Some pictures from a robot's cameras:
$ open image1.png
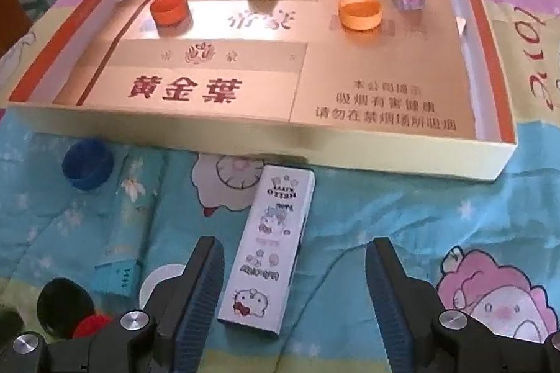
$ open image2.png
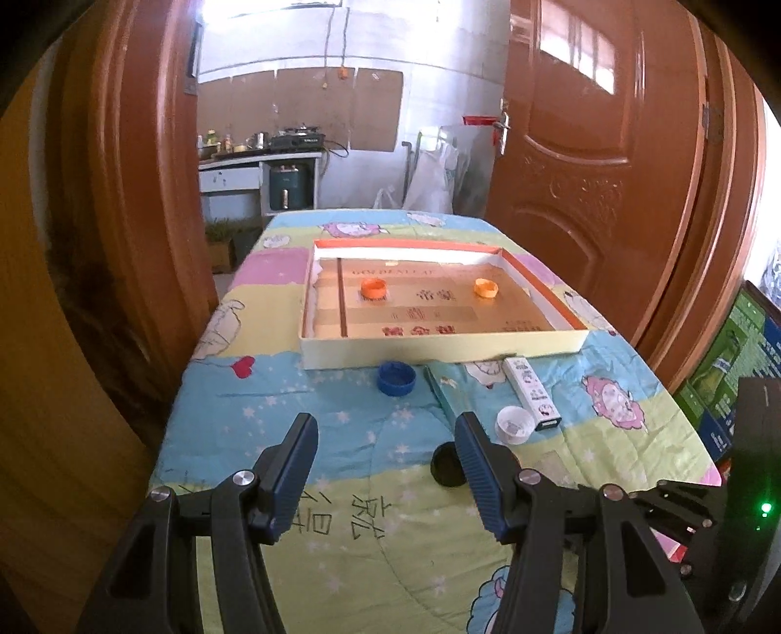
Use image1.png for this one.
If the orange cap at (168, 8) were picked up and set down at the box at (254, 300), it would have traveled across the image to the right.
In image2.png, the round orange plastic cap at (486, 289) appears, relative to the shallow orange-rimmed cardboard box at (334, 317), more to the right.
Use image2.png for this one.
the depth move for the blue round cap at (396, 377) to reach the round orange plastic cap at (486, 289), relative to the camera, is farther
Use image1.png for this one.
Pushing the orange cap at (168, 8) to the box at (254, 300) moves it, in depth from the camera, closer
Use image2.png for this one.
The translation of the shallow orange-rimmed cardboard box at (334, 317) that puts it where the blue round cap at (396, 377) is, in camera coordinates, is 61 mm right, 53 mm down and 62 mm back.
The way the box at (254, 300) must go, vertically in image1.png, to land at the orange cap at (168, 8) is up.
